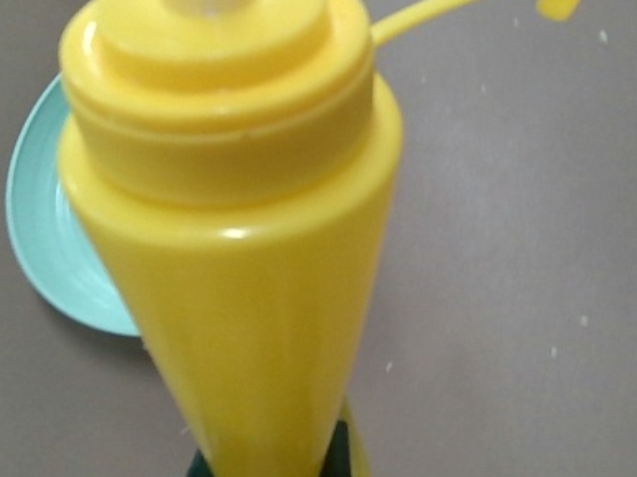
Report the point-to-point distance between the surface at 257,194 and the surface at 537,231. A rough figure will do. Tell me briefly.
=> Close to 262 mm.
Quick one: depth of the surface at 534,413? A rough figure will do. Answer in a sentence.
=> The surface at 534,413 sits about 273 mm away.
I need the actual distance from the surface at 208,379 to the surface at 237,456, not the on-screen one. A rough figure will do. Answer in a sentence.
=> They're about 28 mm apart.
Please tell me the depth of the surface at 392,347 as seen from the camera. A rough figure will do. Tell me briefly.
=> 296 mm or so.
Out of the surface at 208,379 and the surface at 257,194, which is closer in? Tell me briefly.
=> The surface at 257,194, I think.
The surface at 234,321 is how far from the surface at 392,347? A rough figure will do. Tell me briefly.
=> Straight line: 231 mm.
